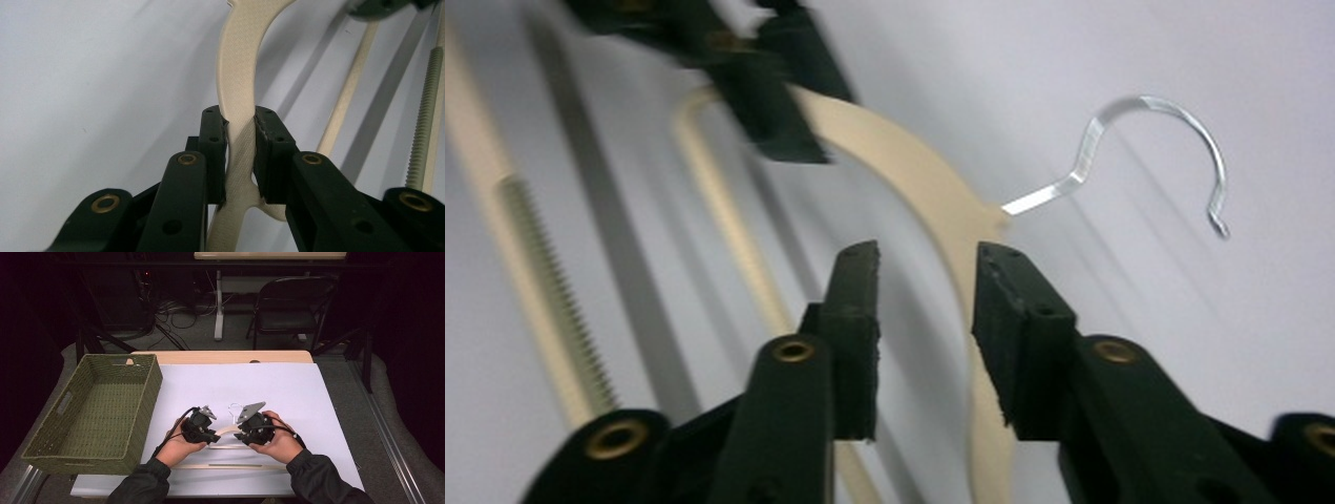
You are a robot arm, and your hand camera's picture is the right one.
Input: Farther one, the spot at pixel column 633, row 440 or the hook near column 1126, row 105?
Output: the hook near column 1126, row 105
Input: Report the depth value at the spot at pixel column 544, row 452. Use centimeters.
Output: about 14.6 centimeters
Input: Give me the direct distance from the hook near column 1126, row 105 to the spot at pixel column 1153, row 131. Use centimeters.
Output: about 1.7 centimeters
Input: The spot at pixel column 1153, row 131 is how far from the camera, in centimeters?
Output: about 21.0 centimeters
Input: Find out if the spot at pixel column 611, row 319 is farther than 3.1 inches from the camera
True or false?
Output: true
